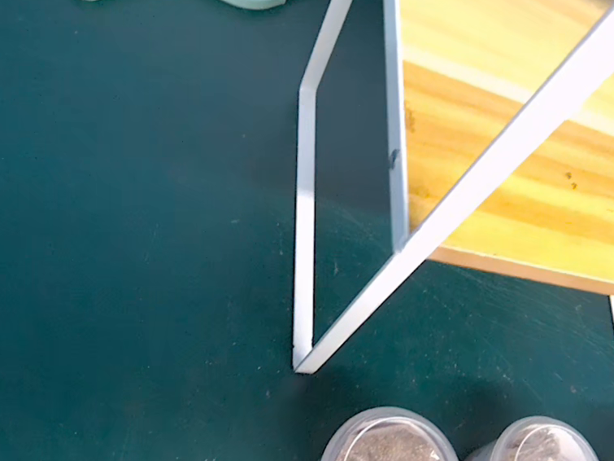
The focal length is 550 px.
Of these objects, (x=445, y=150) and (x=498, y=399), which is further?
(x=498, y=399)

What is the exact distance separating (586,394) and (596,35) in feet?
1.125

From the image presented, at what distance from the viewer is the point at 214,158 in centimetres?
37.1

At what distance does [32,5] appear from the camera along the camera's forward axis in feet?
1.247

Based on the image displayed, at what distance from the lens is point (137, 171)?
353mm

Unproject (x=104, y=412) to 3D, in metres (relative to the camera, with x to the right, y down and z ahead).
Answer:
(-0.101, 0.089, 0.290)

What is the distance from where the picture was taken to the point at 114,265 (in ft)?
1.064

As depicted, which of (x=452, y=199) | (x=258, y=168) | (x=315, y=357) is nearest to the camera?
(x=452, y=199)

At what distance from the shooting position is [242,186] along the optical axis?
368 millimetres

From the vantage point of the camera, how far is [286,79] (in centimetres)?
41.5

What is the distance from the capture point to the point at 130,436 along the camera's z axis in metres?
0.288

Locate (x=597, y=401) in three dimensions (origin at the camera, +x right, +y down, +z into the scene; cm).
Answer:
(22.5, 12.3, 37.9)

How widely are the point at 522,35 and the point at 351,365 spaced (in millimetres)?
197

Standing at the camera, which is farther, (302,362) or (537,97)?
(302,362)

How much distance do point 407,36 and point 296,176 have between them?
0.158 meters

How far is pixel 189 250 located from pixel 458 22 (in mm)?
190

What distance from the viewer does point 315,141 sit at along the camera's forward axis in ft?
1.313

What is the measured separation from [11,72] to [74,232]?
0.097 meters

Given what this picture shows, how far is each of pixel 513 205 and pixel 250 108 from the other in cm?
22.3

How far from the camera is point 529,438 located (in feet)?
0.945

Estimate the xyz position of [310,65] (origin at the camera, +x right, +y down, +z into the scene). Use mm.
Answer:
(6, -101, 394)

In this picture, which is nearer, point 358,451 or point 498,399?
point 358,451

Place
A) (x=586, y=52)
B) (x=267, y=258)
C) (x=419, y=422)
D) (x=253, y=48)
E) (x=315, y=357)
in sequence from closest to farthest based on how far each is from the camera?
(x=586, y=52)
(x=419, y=422)
(x=315, y=357)
(x=267, y=258)
(x=253, y=48)
